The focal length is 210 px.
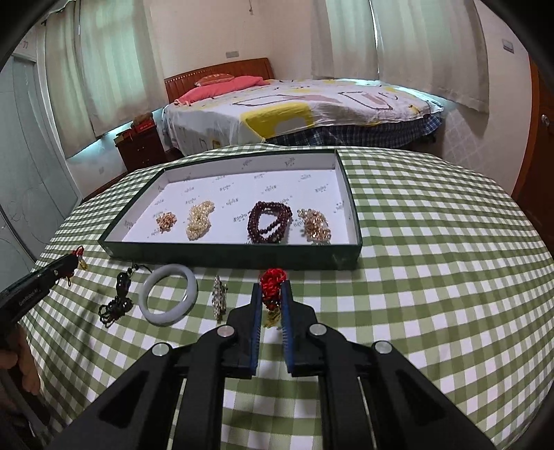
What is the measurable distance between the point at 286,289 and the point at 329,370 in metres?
0.056

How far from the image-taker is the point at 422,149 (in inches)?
47.44

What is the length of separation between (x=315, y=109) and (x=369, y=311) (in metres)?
0.588

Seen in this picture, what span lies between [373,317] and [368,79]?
1.835 m

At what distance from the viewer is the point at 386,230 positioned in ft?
0.701

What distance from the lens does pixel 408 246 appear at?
19.2 centimetres

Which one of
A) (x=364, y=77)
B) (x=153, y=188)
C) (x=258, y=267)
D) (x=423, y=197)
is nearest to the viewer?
(x=258, y=267)

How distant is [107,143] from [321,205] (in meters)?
2.562

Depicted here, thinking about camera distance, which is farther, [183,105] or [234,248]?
[183,105]

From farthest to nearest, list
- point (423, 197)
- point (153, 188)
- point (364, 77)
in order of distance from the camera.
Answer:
point (364, 77) > point (153, 188) > point (423, 197)

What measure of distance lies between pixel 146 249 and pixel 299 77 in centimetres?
254.5

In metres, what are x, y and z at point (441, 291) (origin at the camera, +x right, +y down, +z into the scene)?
(0.163, 0.050, 0.146)

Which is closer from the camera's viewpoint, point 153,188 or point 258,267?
point 258,267

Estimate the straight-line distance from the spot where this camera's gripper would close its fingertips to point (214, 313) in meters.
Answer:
0.069

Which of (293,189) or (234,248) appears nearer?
(234,248)

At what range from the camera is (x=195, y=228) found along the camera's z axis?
0.245 meters

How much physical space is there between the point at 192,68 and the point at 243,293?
269.5 centimetres

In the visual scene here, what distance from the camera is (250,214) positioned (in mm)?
254

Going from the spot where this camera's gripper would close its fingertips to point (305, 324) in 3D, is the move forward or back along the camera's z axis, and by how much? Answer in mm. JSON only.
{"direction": "back", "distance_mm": 46}

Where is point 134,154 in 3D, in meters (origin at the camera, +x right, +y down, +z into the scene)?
(-1.347, -0.834, 1.677)

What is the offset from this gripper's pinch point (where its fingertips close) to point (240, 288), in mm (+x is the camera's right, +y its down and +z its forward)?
(-28, 10, 61)

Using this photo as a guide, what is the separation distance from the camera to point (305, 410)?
0.106m

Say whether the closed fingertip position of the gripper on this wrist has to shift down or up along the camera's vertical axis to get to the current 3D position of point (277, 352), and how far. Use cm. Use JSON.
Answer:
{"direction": "down", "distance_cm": 4.9}

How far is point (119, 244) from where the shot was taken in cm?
21.5

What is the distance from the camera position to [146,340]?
0.516ft

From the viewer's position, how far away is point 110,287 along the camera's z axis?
209 mm

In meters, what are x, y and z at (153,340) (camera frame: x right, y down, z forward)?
(-0.106, 0.094, 0.158)
